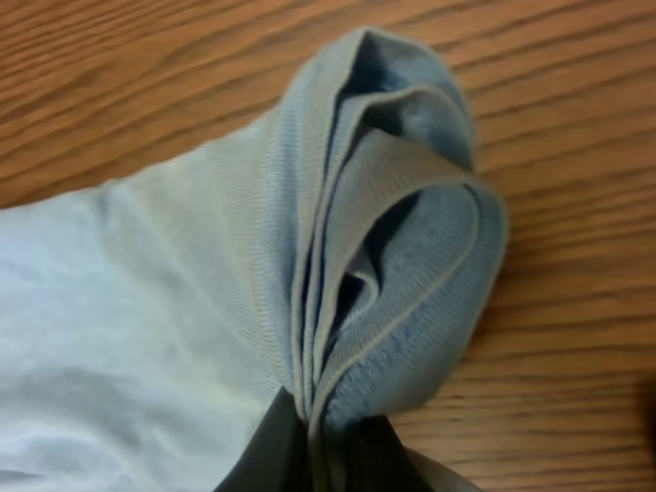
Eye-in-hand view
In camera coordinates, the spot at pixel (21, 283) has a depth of 20.1 centimetres.
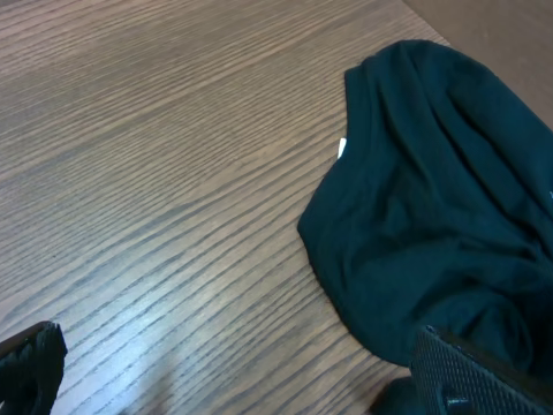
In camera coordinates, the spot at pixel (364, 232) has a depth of 28.5 centimetres.
